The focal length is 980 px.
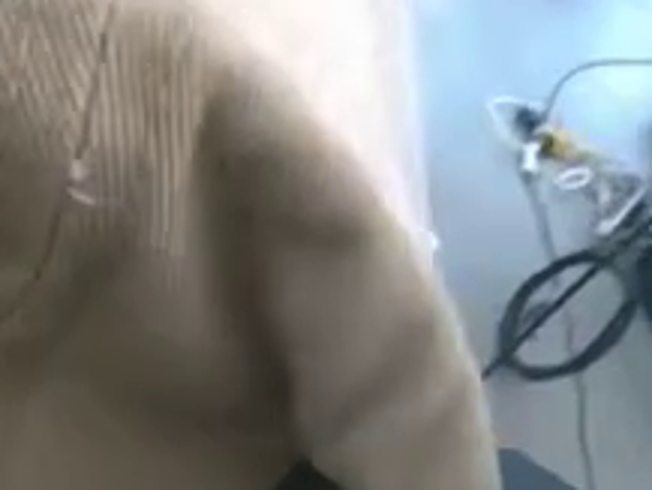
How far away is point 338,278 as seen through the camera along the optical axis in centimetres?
9.5

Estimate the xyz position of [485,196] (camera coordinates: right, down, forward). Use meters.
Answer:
(0.356, -0.105, 2.202)

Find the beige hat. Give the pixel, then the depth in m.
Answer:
[416, 455], 0.091 m

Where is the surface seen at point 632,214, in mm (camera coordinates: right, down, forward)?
(794, -75, 2538)

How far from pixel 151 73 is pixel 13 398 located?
39 mm

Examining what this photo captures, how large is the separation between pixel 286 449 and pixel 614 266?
2.231m

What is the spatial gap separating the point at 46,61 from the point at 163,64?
0.011 metres

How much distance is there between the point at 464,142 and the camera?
2286 mm

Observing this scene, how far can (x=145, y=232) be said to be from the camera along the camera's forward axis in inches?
3.90

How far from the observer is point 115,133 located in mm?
98

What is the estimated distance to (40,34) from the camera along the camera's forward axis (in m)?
0.098

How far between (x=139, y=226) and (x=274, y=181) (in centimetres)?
1.5

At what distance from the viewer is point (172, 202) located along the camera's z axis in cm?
9.9

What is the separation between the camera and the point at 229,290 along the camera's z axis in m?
0.101

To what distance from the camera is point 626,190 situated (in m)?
2.606
